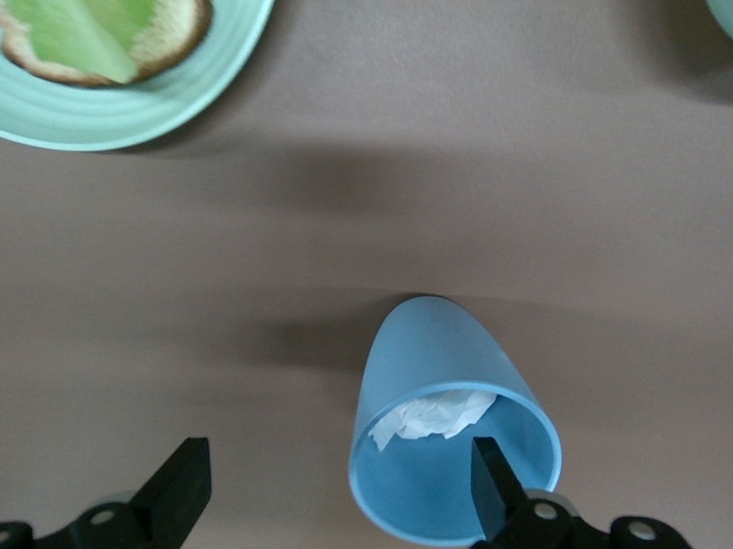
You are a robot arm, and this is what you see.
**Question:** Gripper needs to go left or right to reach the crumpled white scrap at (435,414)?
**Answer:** Right.

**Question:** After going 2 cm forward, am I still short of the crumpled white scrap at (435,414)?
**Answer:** Yes.

